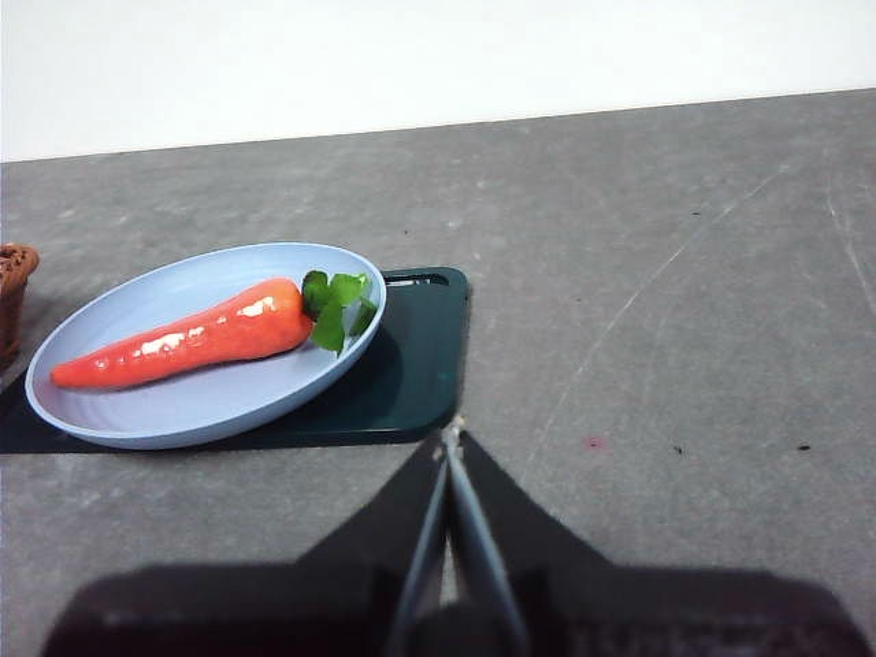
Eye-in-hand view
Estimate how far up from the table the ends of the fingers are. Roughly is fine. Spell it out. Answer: One hundred eighteen millimetres.
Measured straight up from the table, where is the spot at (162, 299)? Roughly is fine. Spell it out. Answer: Nineteen millimetres.
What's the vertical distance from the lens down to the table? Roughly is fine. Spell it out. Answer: Two hundred eleven millimetres.
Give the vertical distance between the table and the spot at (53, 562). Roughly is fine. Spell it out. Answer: Zero millimetres.
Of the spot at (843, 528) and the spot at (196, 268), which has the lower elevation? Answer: The spot at (843, 528).
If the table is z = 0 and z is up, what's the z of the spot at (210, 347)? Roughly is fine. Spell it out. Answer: Twenty-nine millimetres.
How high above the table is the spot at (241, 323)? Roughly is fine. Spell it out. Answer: Thirty-eight millimetres.
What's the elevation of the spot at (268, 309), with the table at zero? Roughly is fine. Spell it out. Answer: Forty-two millimetres.
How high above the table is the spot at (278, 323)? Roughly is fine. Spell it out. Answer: Thirty-five millimetres.
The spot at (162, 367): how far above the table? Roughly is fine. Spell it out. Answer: Twenty-three millimetres.
